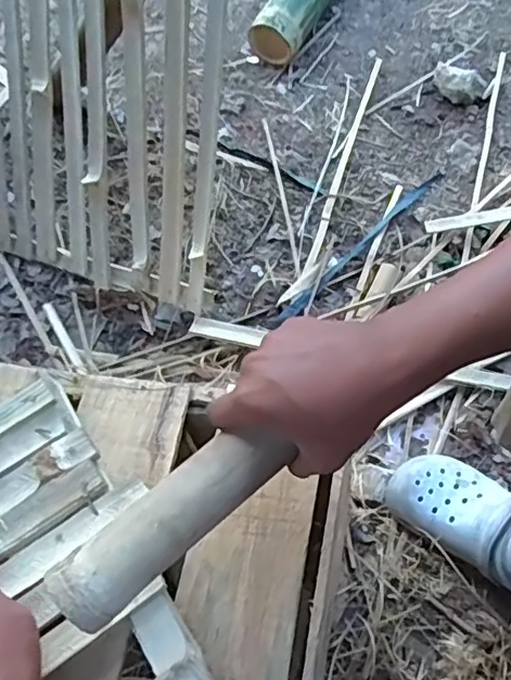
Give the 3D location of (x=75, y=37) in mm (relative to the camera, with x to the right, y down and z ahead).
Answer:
(-225, -386, 846)

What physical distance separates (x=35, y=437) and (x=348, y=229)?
2.138 ft

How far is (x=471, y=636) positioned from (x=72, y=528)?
502 millimetres

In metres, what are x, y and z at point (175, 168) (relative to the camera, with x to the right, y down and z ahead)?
(-0.106, -0.235, 0.880)

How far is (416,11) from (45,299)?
883mm

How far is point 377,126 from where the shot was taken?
1.092 metres

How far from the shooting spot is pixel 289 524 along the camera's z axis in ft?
1.526

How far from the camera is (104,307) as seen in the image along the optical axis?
98.9 cm

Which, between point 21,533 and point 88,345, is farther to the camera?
point 88,345

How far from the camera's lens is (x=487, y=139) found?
3.341ft

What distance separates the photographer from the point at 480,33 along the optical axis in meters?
1.125

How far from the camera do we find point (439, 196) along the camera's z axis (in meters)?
1.006

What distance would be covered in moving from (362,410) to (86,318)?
0.705 meters

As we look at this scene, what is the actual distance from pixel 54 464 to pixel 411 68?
99.3 cm

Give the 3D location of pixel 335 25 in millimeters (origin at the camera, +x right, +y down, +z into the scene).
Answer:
(163, -612, 1220)

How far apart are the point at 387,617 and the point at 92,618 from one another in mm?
472

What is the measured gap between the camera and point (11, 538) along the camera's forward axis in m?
0.462

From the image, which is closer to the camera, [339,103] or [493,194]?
[493,194]

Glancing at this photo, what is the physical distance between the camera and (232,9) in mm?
1284

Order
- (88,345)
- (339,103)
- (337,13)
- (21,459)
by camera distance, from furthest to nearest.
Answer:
(337,13), (339,103), (88,345), (21,459)

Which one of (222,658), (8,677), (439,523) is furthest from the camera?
(439,523)

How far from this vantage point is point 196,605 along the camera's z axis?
447 mm
